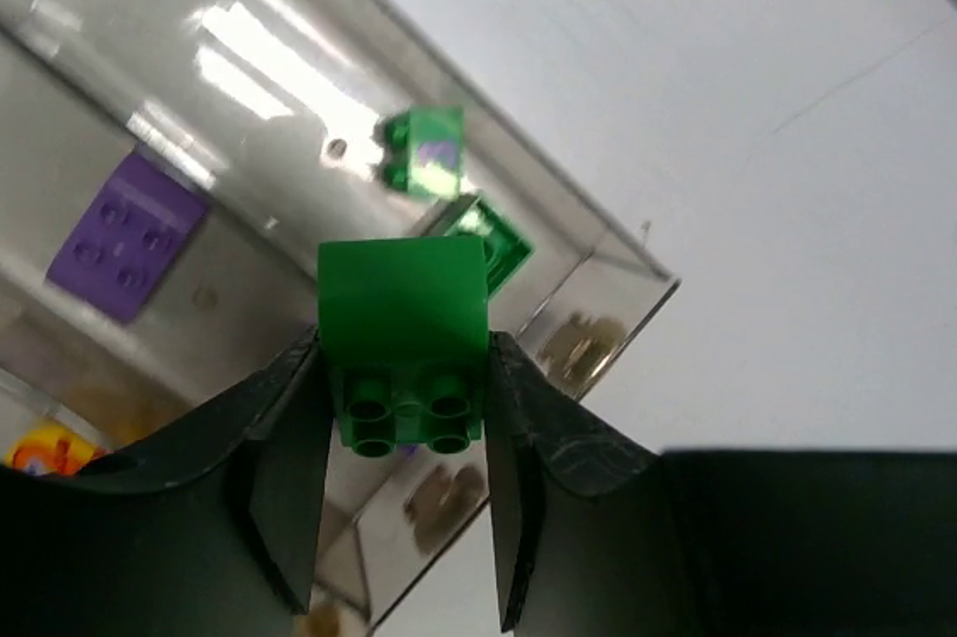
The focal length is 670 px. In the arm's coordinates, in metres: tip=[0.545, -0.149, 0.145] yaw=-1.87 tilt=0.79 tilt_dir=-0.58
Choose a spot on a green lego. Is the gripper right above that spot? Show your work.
Green lego: at (403, 304)
Spot straight below the gripper: (410, 344)
Gap right in the image: about -0.005 m
Gap up in the image: about 0.012 m
Image right, in the arm's axes = (cos(yaw), sin(yaw)) = (cos(-1.87), sin(-1.87)) = (-0.295, -0.956)
Image up, in the arm's axes = (-sin(yaw), cos(yaw)) = (0.956, -0.295)
Move = gap right * image right + gap up * image up = -0.005 * (-0.295, -0.956) + 0.012 * (0.956, -0.295) = (0.013, 0.001) m
Target = tip + move = (0.545, -0.149) + (0.013, 0.001) = (0.558, -0.148) m
Length of the move = sqrt(0.013^2 + 0.001^2) = 0.013 m
Lined up (within 0.02 m)? 0.013 < 0.02, so yes
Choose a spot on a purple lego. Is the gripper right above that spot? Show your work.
Purple lego: at (143, 216)
Spot straight below the gripper: (410, 344)
Gap right in the image: about -0.069 m
Gap up in the image: about 0.025 m
Image right, in the arm's axes = (cos(yaw), sin(yaw)) = (cos(-1.87), sin(-1.87)) = (-0.295, -0.956)
Image up, in the arm's axes = (-sin(yaw), cos(yaw)) = (0.956, -0.295)
Move = gap right * image right + gap up * image up = -0.069 * (-0.295, -0.956) + 0.025 * (0.956, -0.295) = (0.044, 0.059) m
Target = tip + move = (0.545, -0.149) + (0.044, 0.059) = (0.589, -0.090) m
Length of the move = sqrt(0.044^2 + 0.059^2) = 0.074 m
Lined up (within 0.02 m)? 0.074 >= 0.02, so no
